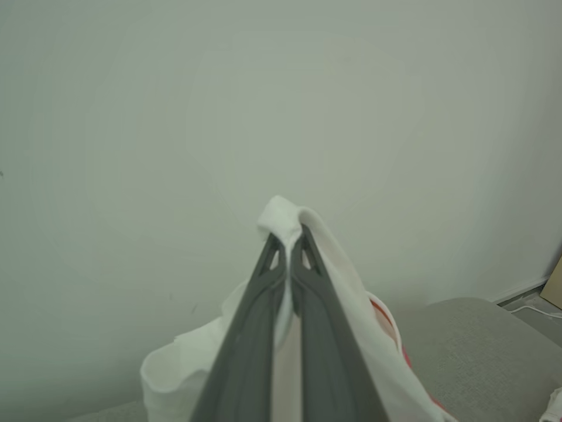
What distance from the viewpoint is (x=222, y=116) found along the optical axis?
0.345 metres

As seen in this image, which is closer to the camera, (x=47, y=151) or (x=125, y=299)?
(x=47, y=151)

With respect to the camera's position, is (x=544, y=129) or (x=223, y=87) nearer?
(x=223, y=87)

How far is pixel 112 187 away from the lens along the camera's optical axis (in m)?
0.330

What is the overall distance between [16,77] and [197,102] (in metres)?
0.171

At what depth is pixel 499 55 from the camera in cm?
48.4

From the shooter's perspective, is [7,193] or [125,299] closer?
[7,193]

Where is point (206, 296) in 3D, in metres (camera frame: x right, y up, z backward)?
(-0.115, -0.133, -0.441)

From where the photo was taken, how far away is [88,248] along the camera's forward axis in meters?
0.346

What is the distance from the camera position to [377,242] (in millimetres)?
541

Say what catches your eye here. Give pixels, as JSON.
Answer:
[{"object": "garment", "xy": [332, 276]}]

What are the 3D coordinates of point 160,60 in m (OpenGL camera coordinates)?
(-0.130, 0.162, -0.299)

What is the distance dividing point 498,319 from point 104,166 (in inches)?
25.73

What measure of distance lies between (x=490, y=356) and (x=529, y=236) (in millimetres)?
596

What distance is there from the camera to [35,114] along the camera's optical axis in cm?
27.6

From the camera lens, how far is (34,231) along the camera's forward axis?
1.039 ft

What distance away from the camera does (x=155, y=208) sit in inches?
14.09

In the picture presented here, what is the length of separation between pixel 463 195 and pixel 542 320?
73.7 centimetres
